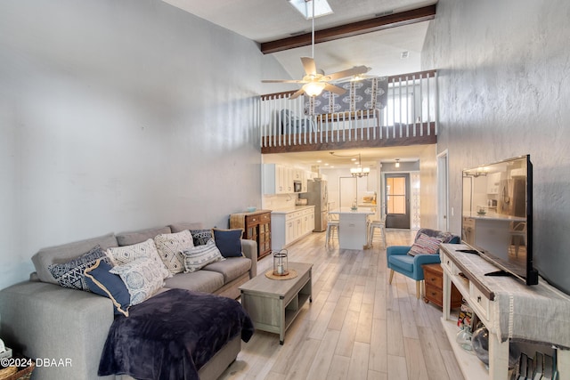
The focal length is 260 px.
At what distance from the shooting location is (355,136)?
18.4ft

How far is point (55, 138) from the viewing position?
2.48m

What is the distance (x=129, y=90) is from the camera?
3.19 m

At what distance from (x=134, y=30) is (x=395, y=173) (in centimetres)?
851

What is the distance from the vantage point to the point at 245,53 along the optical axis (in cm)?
571

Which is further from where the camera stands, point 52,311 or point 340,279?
point 340,279

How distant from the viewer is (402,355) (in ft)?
7.50

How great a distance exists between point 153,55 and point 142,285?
9.84 ft

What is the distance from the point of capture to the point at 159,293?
2.36 meters

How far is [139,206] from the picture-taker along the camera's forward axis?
3281 millimetres

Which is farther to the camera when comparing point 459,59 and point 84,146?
point 459,59

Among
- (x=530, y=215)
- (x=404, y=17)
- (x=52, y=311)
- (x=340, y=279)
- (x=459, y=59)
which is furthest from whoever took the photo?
(x=404, y=17)

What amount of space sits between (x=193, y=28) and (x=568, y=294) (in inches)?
207

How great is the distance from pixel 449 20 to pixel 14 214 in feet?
18.7

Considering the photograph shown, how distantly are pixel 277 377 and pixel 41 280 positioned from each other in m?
2.11

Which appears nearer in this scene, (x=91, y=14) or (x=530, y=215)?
(x=530, y=215)

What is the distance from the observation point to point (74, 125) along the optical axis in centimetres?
263

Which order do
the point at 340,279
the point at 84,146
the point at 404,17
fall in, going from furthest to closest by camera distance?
the point at 404,17
the point at 340,279
the point at 84,146

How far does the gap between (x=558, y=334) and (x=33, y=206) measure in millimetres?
3799

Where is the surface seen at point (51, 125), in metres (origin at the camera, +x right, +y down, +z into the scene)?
(-2.20, -0.61, 2.45)

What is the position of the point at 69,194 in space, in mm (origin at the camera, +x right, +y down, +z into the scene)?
(-2137, 44, 2584)

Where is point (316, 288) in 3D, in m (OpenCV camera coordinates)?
(0.46, 1.45, 3.81)

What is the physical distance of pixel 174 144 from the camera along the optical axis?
12.5ft
